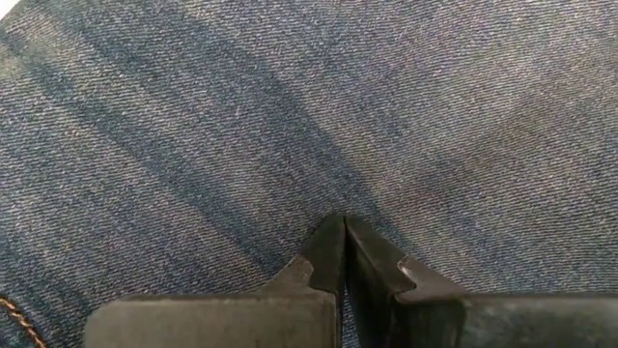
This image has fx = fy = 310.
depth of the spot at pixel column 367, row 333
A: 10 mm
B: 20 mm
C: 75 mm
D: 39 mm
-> C
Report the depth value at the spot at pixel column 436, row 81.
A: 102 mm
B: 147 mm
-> A
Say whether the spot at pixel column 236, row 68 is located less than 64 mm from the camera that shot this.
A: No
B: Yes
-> A
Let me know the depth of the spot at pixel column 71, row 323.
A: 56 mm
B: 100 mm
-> B
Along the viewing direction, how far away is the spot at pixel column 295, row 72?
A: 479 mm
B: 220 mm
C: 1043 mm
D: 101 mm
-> D
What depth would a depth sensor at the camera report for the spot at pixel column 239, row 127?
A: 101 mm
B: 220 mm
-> A
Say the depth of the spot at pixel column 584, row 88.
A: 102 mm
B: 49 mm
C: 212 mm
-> A
